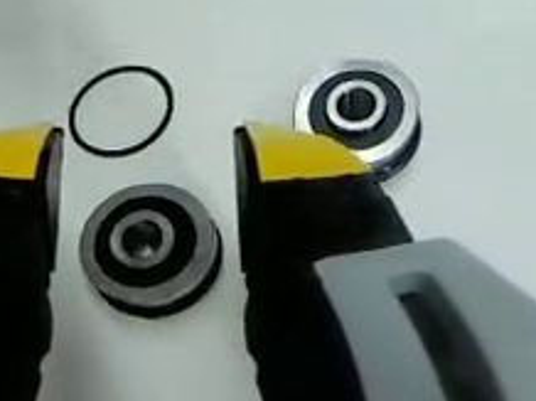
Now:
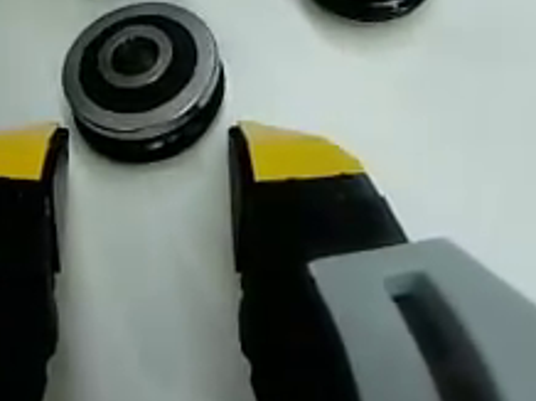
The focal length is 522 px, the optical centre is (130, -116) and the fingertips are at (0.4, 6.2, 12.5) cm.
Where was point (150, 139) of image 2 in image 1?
[162, 305]
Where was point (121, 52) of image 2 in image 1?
[130, 235]
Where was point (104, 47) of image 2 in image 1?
[115, 230]
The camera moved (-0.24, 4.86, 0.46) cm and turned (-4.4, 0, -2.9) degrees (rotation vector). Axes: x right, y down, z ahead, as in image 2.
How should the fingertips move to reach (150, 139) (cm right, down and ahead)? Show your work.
Same point in image 1: (162, 305)
Lens distortion: too large to triangulate
Depth: about 11.6 cm
Right of the camera: about 0.5 cm
Down from the camera: about 6.2 cm
From the fingertips = (right, down, depth) - fingertips = (0.5, 6.2, 11.6) - (0.4, 6.2, 12.5) = (0.1, 0.0, -0.9) cm
Between the fingers? yes
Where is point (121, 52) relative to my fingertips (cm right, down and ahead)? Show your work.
Same point in image 1: (130, 235)
Lens distortion: too large to triangulate
Depth: about 13.3 cm
Right of the camera: about -0.2 cm
Down from the camera: about 4.5 cm
From the fingertips = (right, down, depth) - fingertips = (-0.2, 4.5, 13.3) - (0.4, 6.2, 12.5) = (-0.6, -1.7, 0.8) cm
Between the fingers? maybe
